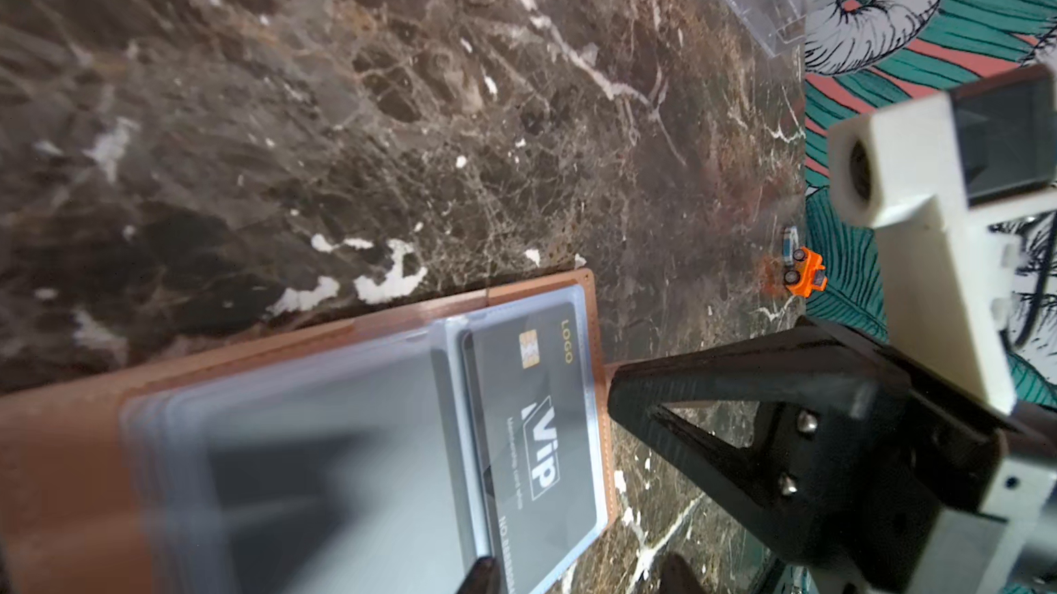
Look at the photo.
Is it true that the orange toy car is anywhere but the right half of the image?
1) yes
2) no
2) no
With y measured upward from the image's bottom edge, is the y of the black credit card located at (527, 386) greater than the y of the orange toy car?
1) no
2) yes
1) no
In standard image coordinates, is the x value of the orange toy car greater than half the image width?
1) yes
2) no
1) yes
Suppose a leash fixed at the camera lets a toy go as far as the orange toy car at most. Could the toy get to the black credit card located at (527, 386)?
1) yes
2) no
1) yes
